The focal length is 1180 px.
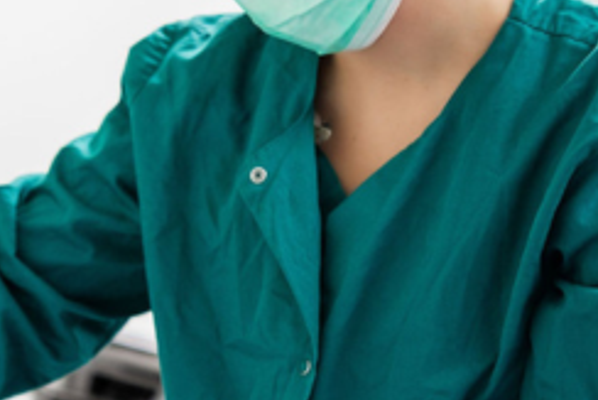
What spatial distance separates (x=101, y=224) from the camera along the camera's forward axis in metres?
1.09

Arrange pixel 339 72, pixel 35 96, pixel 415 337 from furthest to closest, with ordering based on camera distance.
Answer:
1. pixel 35 96
2. pixel 339 72
3. pixel 415 337

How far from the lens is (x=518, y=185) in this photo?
3.01ft

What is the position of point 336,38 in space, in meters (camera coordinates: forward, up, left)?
(1.00, 0.14, -0.03)

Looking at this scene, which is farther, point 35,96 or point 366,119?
point 35,96

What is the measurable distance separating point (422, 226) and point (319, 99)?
0.19 meters

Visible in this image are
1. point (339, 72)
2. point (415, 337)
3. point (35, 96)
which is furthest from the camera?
point (35, 96)

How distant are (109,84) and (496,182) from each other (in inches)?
79.0

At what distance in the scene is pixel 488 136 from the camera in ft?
3.08

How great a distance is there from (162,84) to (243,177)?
0.46ft

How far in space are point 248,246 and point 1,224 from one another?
240 millimetres

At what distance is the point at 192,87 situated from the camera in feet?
3.51

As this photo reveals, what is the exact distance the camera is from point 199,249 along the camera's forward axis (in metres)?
1.03

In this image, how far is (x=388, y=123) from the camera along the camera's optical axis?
102 centimetres

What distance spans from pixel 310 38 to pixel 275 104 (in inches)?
2.9

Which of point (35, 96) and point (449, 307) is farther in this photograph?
point (35, 96)

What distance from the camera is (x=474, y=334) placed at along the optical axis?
0.92 m

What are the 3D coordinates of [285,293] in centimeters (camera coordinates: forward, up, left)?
(96, -7, 1)

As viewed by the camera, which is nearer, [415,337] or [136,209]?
[415,337]

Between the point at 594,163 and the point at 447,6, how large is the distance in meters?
0.21

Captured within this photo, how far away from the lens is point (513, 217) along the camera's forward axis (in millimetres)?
923

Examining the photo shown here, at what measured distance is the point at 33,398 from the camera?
2673 millimetres

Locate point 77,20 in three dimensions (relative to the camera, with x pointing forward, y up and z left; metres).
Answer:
(2.70, 0.41, 0.51)
